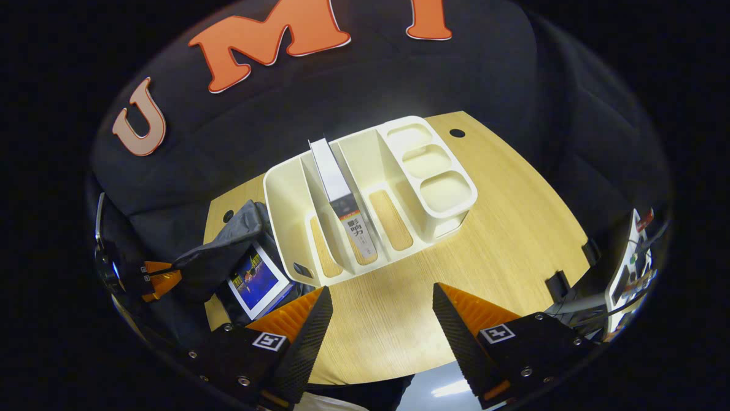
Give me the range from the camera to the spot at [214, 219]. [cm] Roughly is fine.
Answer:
58 cm
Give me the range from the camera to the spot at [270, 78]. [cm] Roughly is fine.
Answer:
33 cm
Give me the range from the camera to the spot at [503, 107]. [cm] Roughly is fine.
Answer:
62 cm
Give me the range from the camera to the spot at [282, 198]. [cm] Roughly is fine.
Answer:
40 cm
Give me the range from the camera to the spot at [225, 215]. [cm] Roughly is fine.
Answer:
58 cm
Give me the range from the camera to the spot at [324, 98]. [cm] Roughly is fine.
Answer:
45 cm
